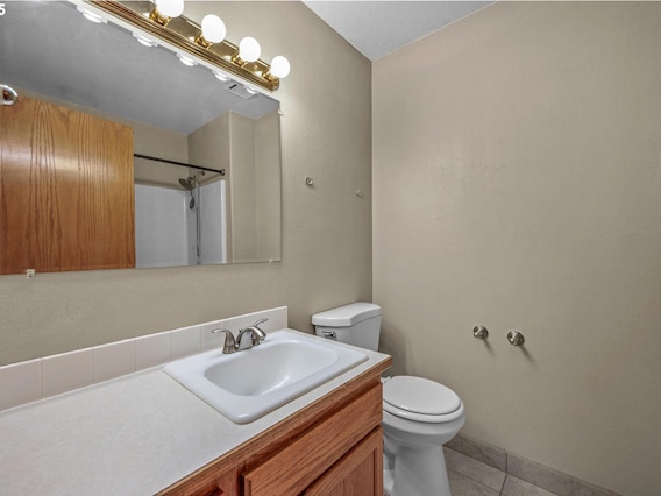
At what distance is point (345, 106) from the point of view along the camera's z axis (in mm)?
1716

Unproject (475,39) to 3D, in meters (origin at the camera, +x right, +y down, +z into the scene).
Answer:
(0.77, -1.11, 1.55)

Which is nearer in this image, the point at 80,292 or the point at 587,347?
the point at 80,292

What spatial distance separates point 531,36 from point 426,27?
0.53 meters

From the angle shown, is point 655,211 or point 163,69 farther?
point 655,211

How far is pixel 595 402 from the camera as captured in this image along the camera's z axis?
50.8 inches

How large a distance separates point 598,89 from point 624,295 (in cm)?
89

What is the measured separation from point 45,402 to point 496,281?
177cm

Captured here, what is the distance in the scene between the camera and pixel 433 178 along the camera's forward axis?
169 centimetres

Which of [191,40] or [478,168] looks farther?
[478,168]

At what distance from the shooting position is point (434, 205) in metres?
1.68

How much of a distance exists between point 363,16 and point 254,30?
2.15 feet

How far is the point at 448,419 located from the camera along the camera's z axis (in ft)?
3.85

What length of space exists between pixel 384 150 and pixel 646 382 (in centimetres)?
165

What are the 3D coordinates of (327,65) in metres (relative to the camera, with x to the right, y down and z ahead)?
(-0.02, -1.01, 1.60)

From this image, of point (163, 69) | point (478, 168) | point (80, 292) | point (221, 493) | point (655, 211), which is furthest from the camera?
point (478, 168)

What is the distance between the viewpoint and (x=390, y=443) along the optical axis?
1321mm

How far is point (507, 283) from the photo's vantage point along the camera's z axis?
4.85 feet

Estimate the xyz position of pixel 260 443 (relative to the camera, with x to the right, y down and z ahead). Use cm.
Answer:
(-15, 40, 59)

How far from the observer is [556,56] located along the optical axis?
1354 millimetres

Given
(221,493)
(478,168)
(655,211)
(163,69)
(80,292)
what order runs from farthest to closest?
(478,168), (655,211), (163,69), (80,292), (221,493)

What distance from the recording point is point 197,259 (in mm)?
1053

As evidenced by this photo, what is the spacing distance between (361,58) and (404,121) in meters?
0.51
